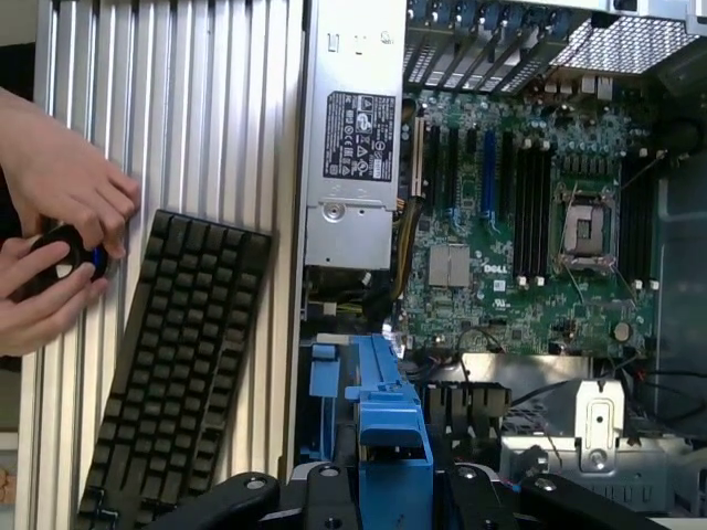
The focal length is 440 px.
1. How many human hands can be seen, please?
Two hands.
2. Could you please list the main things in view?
There is a keyboard, an open computer with a green circuit board, a blue and black gripper, and a person's hands holding a dark object.
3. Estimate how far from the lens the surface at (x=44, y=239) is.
426 millimetres
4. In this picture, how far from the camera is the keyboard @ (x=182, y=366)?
439 millimetres
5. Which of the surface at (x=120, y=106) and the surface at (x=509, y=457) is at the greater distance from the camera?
the surface at (x=120, y=106)
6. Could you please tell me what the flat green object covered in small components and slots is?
It is a computer motherboard.
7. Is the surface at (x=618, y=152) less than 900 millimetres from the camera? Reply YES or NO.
YES
